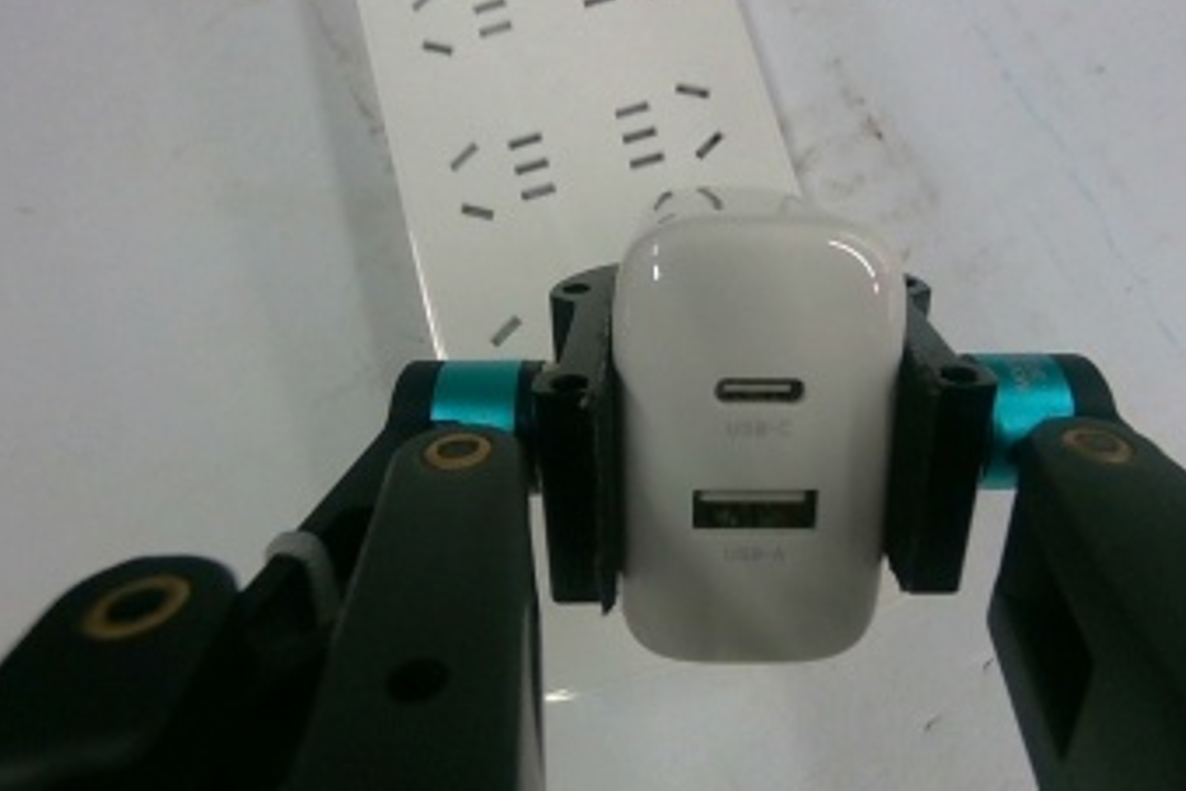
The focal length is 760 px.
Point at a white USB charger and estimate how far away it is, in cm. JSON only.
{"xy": [753, 425], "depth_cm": 9.2}
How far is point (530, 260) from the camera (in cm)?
16.7
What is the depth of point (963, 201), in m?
0.20
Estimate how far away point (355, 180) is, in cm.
20.4
